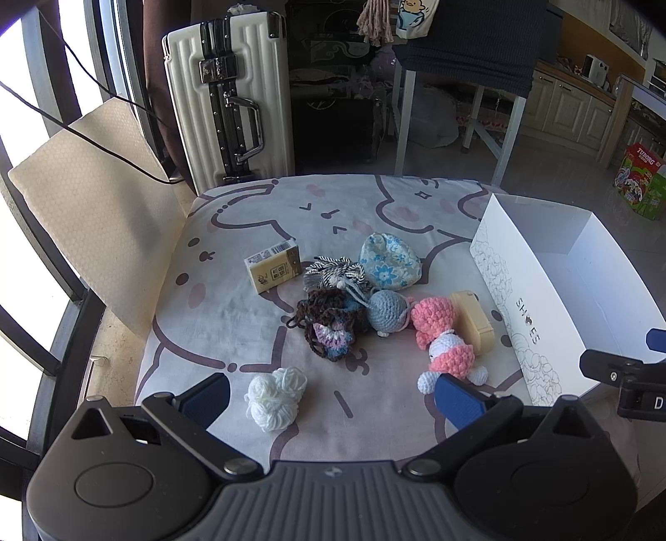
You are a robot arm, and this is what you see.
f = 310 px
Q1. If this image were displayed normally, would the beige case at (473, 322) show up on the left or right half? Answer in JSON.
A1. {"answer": "right"}

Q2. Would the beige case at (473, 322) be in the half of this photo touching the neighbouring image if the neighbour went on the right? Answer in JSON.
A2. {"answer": "yes"}

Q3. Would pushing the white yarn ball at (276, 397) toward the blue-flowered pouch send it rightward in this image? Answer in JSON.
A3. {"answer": "yes"}

